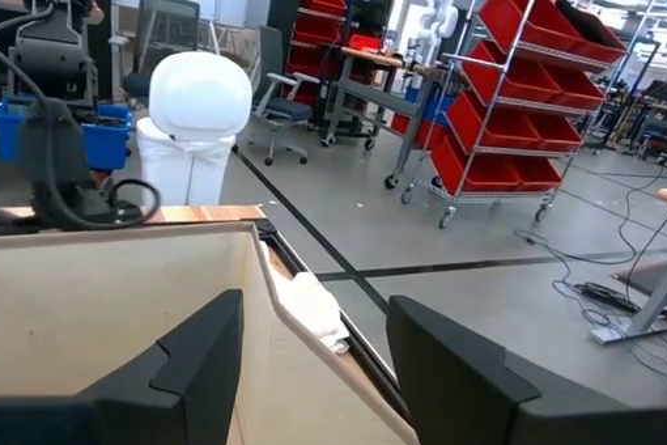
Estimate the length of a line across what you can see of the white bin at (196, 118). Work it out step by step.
True size: about 40.7 cm
Edges: (148, 116), (234, 142)
Size in the image = sqrt((234 - 148)^2 + (142 - 116)^2) = 90 px
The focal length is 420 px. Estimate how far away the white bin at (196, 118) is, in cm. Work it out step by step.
Distance = focal length * true size / size in the image = 420 * 40.7 / 90 = 189.9 cm
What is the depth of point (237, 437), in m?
0.403
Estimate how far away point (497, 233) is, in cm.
320.4
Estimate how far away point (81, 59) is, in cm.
45.0
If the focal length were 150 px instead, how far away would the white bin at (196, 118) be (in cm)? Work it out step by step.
Distance = focal length * true size / size in the image = 150 * 40.7 / 90 = 67.8 cm
